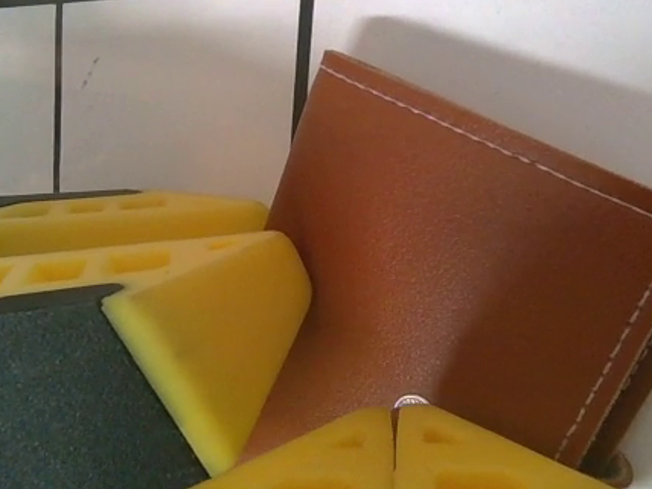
Q: How far away does point <210, 463> sit from the point where this was shot? Roughly is fine. Tell me briefly.
A: Roughly 10 cm from the viewpoint.
Q: Would you say point <201, 67> is behind point <64, 488>, depth-wise, from the camera's view? Write 1 for yes and 0 for no.
A: 1
Q: Please report the distance between the lens and point <264, 250>. Roughly is fine. Answer in a sentence.
A: I'd estimate 11 cm.
Q: In the actual world, point <69, 387> is how far from point <201, 67>? Roughly is fine. Tell me briefly.
A: Roughly 9 cm in a straight line.
Q: Find the depth of point <259, 320>. Roughly is fine. Tell me briefly.
A: Depth: 10 cm.
